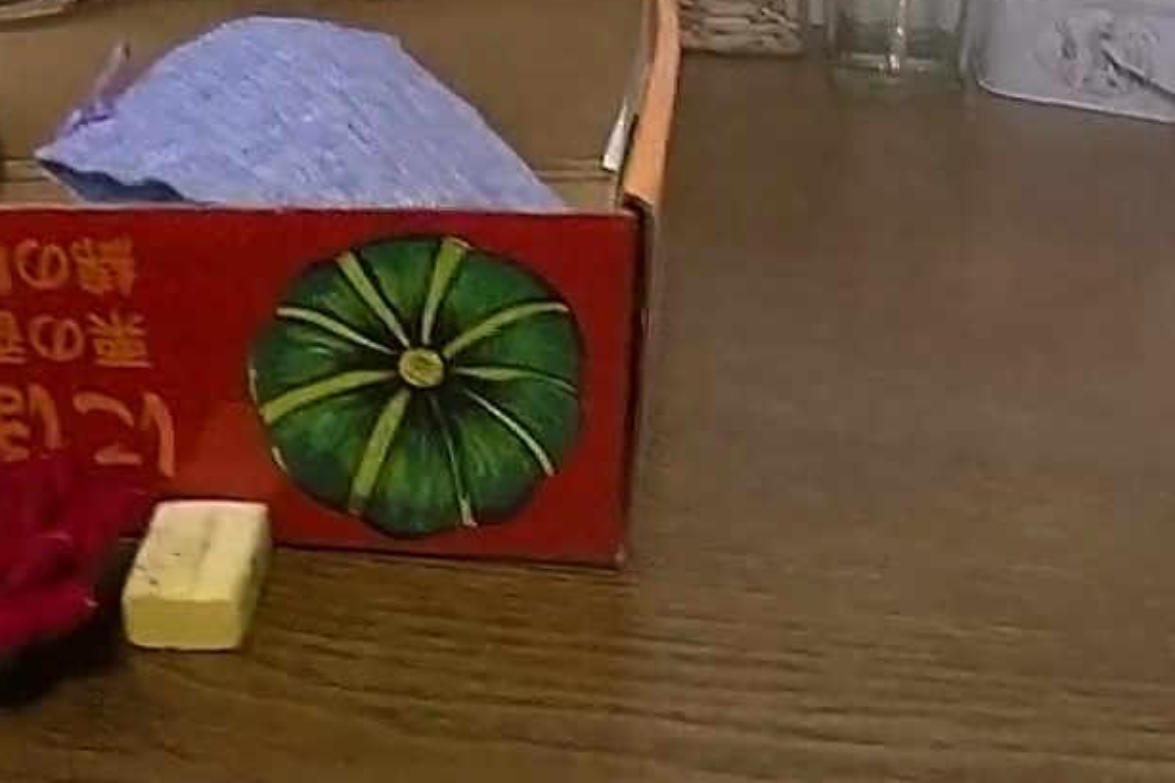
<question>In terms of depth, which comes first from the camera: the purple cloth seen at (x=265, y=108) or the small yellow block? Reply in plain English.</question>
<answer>The small yellow block is nearer the lens.</answer>
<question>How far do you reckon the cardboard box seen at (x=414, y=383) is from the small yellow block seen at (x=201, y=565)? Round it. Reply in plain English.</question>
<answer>Close to 5 centimetres.</answer>
